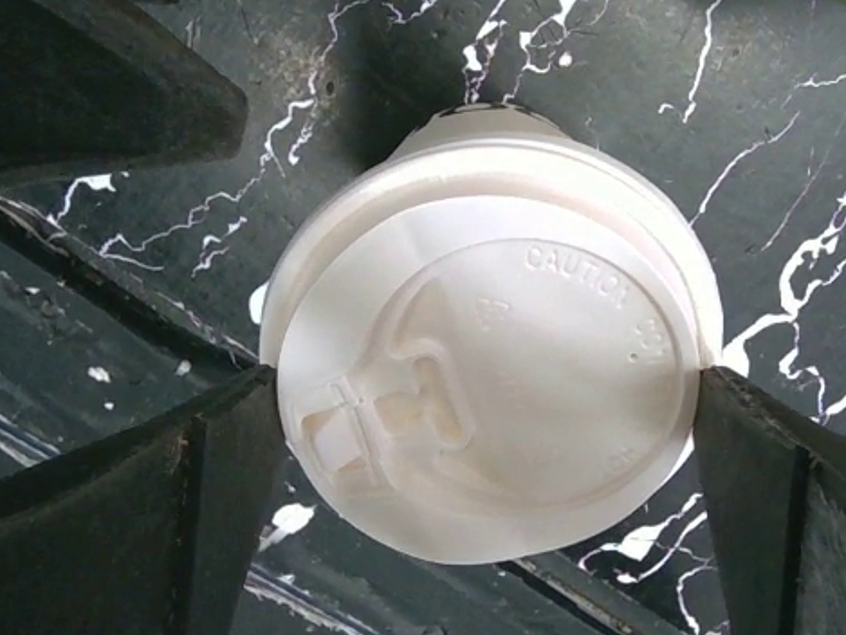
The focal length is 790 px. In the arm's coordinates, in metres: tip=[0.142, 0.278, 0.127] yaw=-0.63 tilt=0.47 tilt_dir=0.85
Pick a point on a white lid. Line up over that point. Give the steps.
White lid: pixel (491, 322)
Where the gripper would land: (481, 381)
Offset right in the picture ≈ 0.002 m
Offset up in the picture ≈ 0.016 m
Picture right, in the arm's axes = (cos(yaw), sin(yaw)) = (cos(-0.63), sin(-0.63)) = (0.808, -0.589)
Picture up, in the arm's axes = (-sin(yaw), cos(yaw)) = (0.589, 0.808)
Move = offset right × picture right + offset up × picture up = 0.002 × (0.808, -0.589) + 0.016 × (0.589, 0.808) = (0.011, 0.012) m
Target = tip + move = (0.142, 0.278) + (0.011, 0.012) = (0.153, 0.290) m
Distance to move = √(0.011² + 0.012²) = 0.016 m
Already lined up (within 0.02 m)? 0.016 < 0.02, so yes
